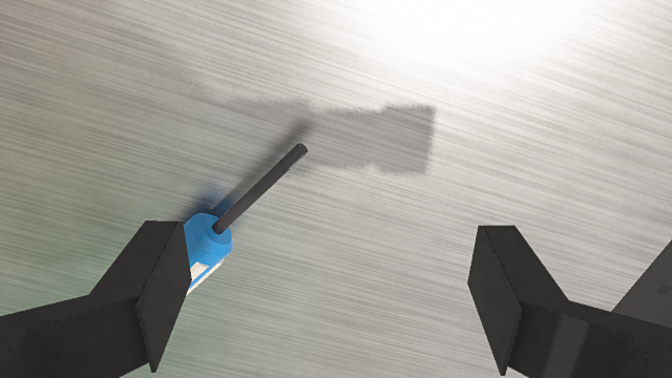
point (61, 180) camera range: 20 centimeters
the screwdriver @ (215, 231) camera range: 19 centimeters
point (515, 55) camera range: 17 centimeters
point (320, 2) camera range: 16 centimeters
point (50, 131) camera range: 19 centimeters
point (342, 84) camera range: 17 centimeters
